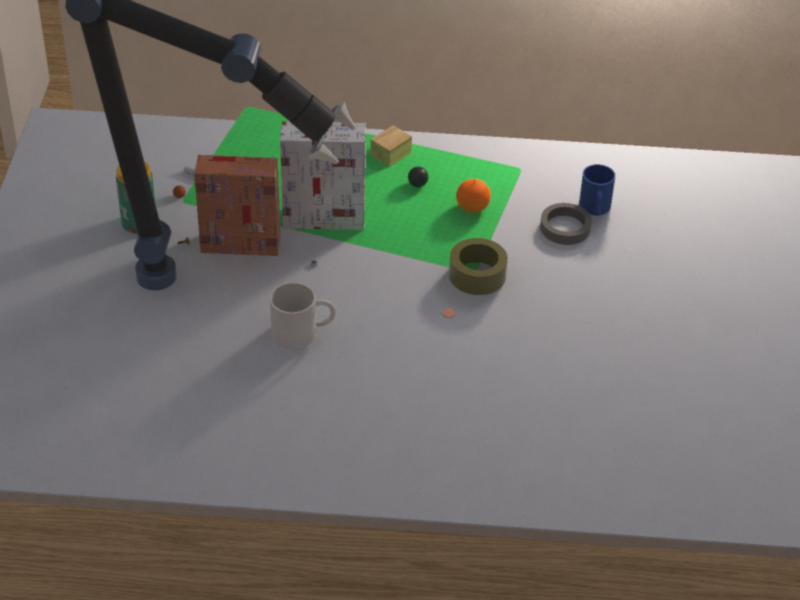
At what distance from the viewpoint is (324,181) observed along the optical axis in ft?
10.365

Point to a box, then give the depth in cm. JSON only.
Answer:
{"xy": [323, 182], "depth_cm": 316.1}

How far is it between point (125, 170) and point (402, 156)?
0.696 meters

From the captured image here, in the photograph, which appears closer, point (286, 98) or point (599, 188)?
point (286, 98)

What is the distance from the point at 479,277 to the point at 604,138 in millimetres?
914

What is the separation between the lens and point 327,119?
281.2 centimetres

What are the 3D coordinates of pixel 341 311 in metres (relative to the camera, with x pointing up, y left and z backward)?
(-0.022, 0.110, -3.076)

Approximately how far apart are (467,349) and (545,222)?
1.221 feet

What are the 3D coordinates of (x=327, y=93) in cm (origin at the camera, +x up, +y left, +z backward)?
(48.4, 17.0, -383.5)

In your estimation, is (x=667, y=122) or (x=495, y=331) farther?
(x=667, y=122)

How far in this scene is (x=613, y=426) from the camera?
2881 mm

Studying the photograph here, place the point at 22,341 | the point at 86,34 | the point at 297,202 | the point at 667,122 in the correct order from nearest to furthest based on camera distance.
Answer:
the point at 86,34 < the point at 22,341 < the point at 297,202 < the point at 667,122

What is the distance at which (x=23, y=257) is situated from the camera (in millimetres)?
3164

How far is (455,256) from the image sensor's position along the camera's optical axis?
3.123 metres

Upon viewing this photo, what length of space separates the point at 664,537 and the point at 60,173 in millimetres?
1458

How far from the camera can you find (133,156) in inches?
114.37

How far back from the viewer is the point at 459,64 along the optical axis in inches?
147.67

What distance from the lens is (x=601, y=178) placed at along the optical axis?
10.849 feet
